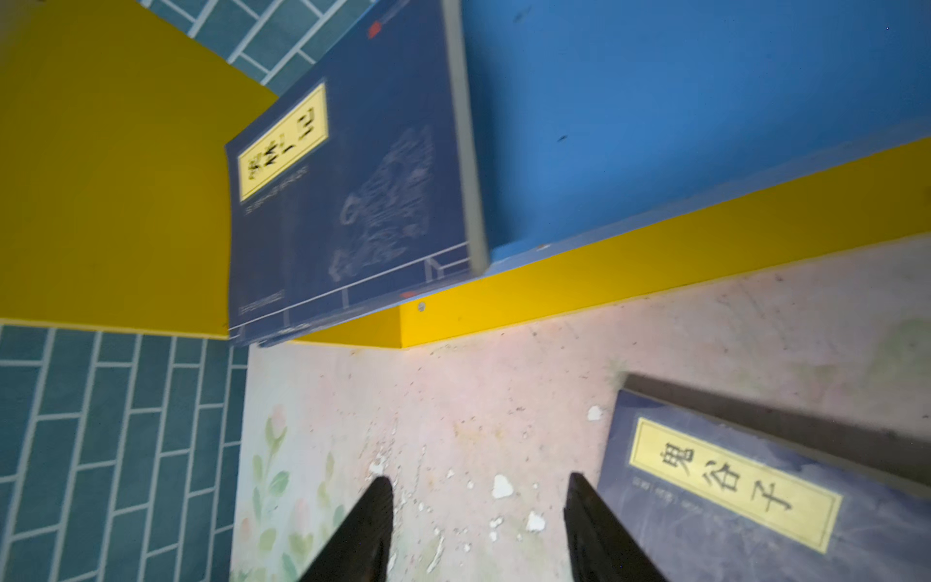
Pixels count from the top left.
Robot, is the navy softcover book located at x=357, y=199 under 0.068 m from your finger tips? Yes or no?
no
